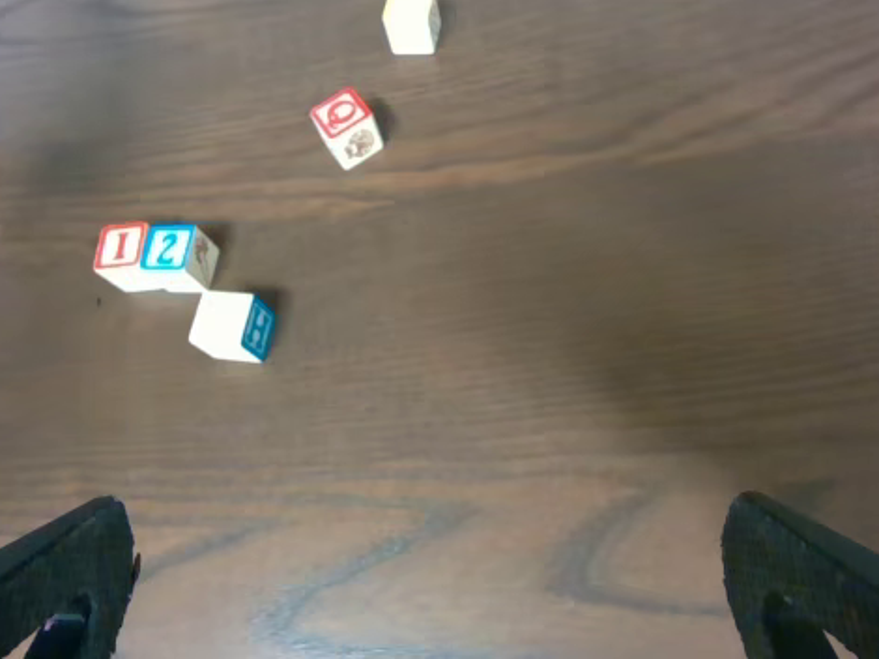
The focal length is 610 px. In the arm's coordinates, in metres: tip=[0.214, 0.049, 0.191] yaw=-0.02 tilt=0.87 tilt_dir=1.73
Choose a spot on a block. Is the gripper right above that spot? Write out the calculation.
Block: at (234, 319)
Where the gripper would land: (509, 577)
Gap right in the image ≈ -0.134 m
Gap up in the image ≈ 0.123 m
Image right, in the arm's axes = (cos(yaw), sin(yaw)) = (cos(-0.02), sin(-0.02)) = (1.000, -0.020)
Image up, in the arm's axes = (-sin(yaw), cos(yaw)) = (0.020, 1.000)
Move = gap right × image right + gap up × image up = -0.134 × (1.000, -0.020) + 0.123 × (0.020, 1.000) = (-0.132, 0.126) m
New position = tip + move = (0.214, 0.049) + (-0.132, 0.126) = (0.082, 0.175) m
Length of the move = √((-0.132)² + 0.126²) = 0.182 m
Lined up (within 0.02 m)? 0.182 ≥ 0.02, so no
